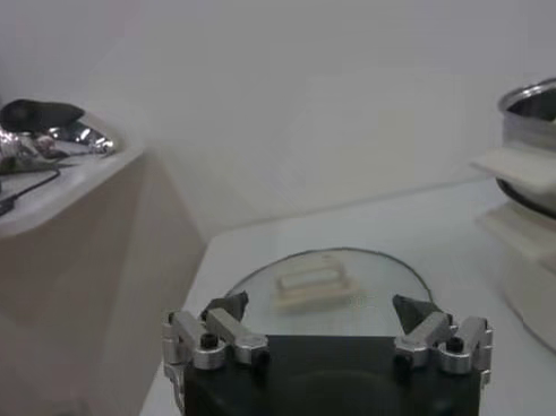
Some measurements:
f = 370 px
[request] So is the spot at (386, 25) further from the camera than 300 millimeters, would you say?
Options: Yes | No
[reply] Yes
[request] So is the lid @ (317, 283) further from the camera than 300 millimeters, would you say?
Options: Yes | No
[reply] Yes
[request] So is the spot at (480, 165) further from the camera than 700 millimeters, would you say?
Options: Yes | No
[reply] No
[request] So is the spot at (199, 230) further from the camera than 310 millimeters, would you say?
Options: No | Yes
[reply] Yes
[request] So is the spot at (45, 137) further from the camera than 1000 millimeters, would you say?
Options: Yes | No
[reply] No
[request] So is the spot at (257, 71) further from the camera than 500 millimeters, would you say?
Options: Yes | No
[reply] Yes
